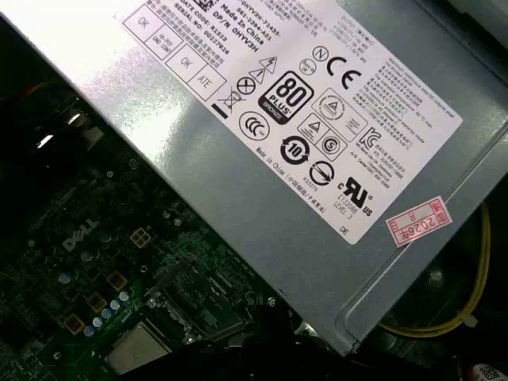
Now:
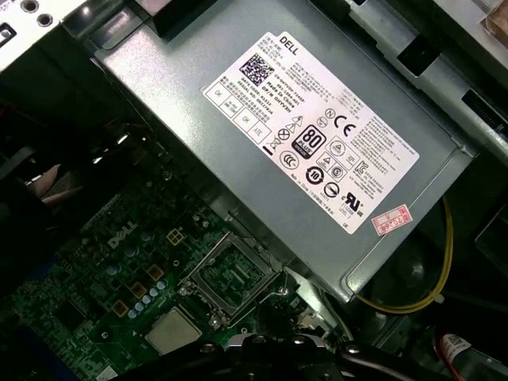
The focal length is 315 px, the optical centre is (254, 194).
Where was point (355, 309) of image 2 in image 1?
hidden
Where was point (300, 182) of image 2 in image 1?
[271, 160]
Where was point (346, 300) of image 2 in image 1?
[345, 349]
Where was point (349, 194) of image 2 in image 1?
[350, 181]
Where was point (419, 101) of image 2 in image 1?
[462, 36]
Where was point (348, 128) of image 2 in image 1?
[350, 77]
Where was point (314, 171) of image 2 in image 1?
[294, 144]
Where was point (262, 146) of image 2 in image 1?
[211, 104]
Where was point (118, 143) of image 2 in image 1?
[69, 123]
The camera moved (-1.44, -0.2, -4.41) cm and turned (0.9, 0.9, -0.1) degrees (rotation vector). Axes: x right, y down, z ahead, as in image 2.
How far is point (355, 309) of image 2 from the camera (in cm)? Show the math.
Same point in image 1: hidden, so can't triangulate
Depth by eye ≈ 26.3 cm
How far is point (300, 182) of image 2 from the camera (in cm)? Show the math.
Same point in image 1: (271, 160)
Lens distortion: small
Without the rotation = (271, 160) rotated by (-0.9, -0.9, 0.1) degrees = (266, 165)
Parallax in x = 266 − 300 = -34 px
Pixels from centre = 266 − 254 = 12 px
Depth = (focal length × move right − pixels from centre × move ahead) / parallax = (315 × (-1.44) − 12 × (-4.41)) / (-34) = (-453.6 − (-52.92)) / (-34) = -400.68 / (-34) = 11.8 cm
